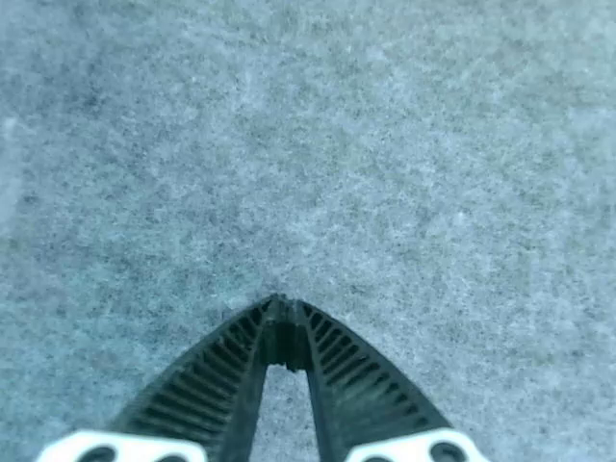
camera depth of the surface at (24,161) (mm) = 150
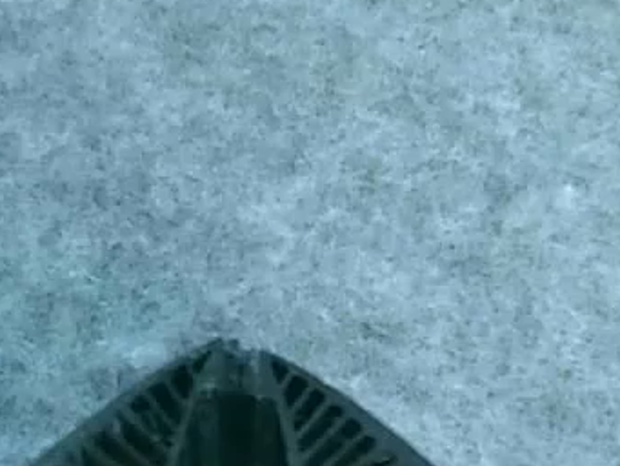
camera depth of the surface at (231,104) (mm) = 150
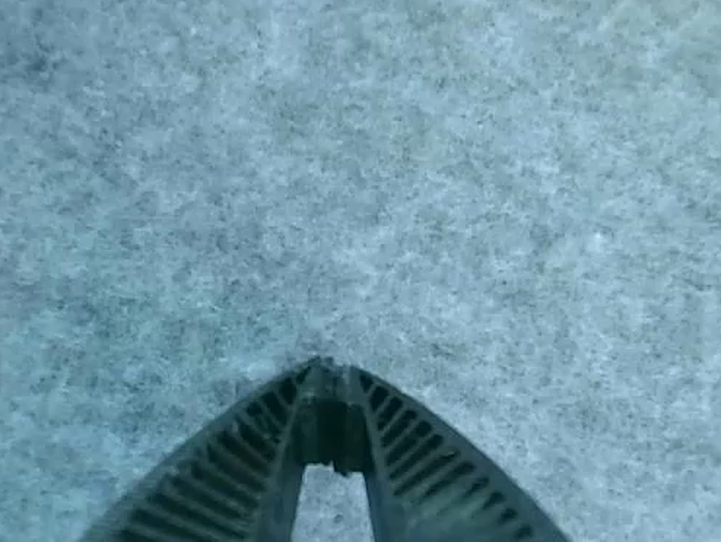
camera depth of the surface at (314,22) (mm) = 148
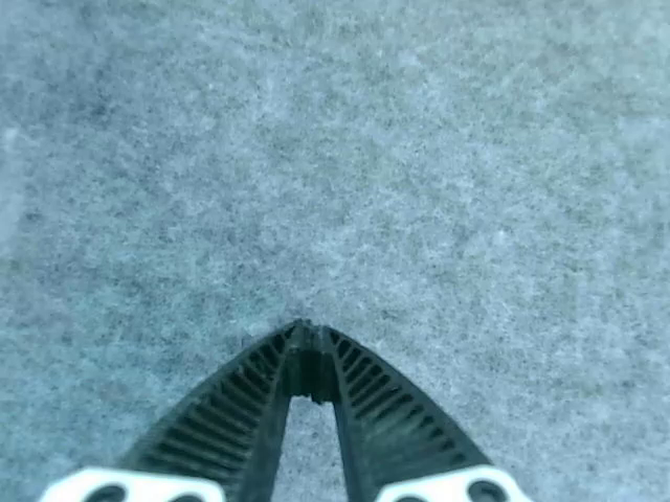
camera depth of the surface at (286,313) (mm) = 141
